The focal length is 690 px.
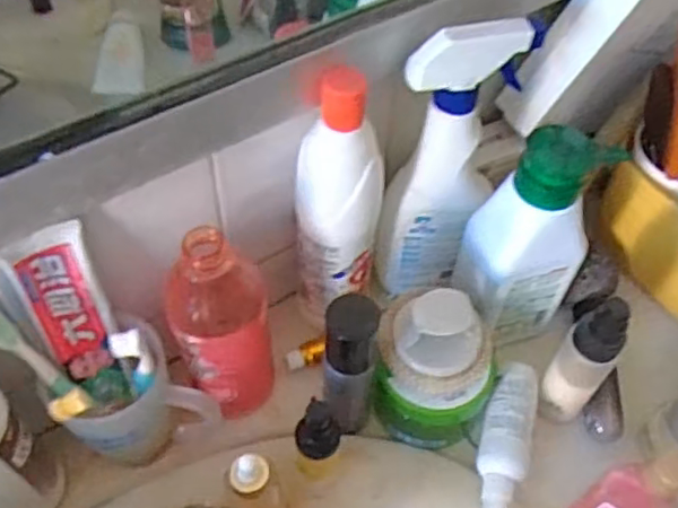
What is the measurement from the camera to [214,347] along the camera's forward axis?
0.448 meters

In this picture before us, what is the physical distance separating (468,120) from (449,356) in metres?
0.161

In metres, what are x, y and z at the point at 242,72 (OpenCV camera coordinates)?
(-0.053, -0.099, 0.380)

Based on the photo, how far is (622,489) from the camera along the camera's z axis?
0.446m

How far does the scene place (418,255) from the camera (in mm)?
561

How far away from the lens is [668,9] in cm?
50.1

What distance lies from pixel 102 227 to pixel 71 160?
0.083 metres

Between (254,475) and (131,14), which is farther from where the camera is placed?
(131,14)

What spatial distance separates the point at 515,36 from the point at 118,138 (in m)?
0.242

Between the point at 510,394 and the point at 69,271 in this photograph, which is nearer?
the point at 69,271

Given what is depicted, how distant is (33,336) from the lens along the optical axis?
42.3 cm

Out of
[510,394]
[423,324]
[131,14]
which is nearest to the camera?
[423,324]

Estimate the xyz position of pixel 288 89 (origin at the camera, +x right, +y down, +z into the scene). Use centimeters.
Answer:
(-2.9, -9.5, 40.3)

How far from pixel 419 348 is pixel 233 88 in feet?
0.707

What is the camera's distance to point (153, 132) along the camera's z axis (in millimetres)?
365

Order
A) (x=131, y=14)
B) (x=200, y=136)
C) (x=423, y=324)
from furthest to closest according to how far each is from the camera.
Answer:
(x=131, y=14)
(x=423, y=324)
(x=200, y=136)

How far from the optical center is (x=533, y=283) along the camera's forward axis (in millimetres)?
512

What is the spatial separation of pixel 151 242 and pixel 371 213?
14.7 centimetres

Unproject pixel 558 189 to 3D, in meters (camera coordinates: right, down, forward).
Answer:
(0.139, -0.041, 0.440)

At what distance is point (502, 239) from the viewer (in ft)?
1.568

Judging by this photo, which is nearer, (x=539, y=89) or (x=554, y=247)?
(x=554, y=247)

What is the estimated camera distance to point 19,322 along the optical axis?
42.1 cm

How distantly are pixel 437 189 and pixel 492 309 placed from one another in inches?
4.00
